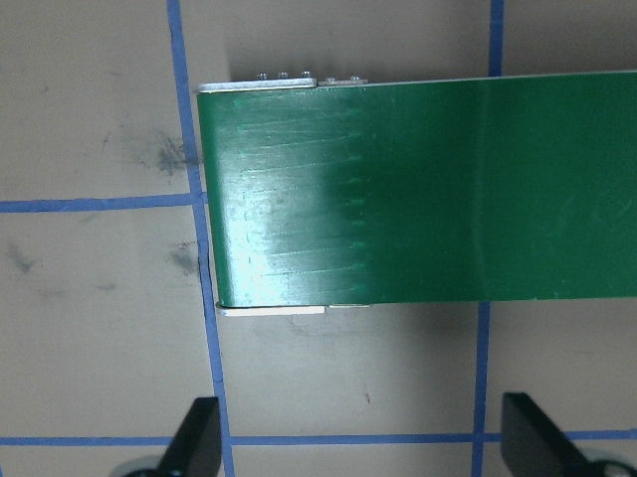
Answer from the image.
Left or right: which way must the jaws travel to line up with the green conveyor belt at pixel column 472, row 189?
A. right
B. left
A
In the direction the gripper is pointing, how far off is the green conveyor belt?
A. 0.077 meters
B. 0.703 meters
C. 0.337 meters
D. 0.161 meters
D
For the hand to aim right at the green conveyor belt, up or down according to its camera?
A. up
B. down
A
